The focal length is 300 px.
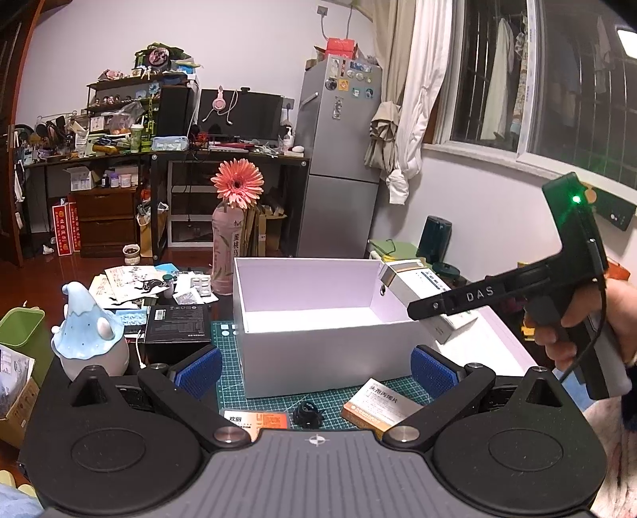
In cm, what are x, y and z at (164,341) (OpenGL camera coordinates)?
(-21.6, -8.9, -37.2)

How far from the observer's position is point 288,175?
2.073 metres

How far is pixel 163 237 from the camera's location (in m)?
1.866

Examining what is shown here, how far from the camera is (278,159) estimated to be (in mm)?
1685

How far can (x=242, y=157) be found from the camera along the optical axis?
5.309 feet

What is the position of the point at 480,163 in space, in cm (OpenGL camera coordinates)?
(78.5, 55.7, -120.1)

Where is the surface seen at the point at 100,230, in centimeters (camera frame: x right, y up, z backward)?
(-147.3, 32.4, -159.0)

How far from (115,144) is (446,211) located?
79.98 inches

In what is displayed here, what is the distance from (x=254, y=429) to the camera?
290 mm

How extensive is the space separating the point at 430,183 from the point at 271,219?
3.455 feet

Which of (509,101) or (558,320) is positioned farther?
(509,101)

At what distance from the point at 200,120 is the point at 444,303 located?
2.108 metres

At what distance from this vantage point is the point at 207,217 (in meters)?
2.035

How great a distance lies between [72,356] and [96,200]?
1.798m

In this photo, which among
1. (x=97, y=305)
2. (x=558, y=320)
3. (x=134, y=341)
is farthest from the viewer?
(x=134, y=341)

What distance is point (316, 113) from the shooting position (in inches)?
64.10

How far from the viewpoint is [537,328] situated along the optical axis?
0.193 metres

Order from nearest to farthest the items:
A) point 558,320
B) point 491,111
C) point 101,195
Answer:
1. point 558,320
2. point 491,111
3. point 101,195

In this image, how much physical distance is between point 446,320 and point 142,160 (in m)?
2.015

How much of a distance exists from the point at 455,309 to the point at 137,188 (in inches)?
78.03

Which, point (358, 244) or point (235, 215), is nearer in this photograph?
point (235, 215)

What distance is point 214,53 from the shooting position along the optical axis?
159.1cm

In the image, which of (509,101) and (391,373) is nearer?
(391,373)
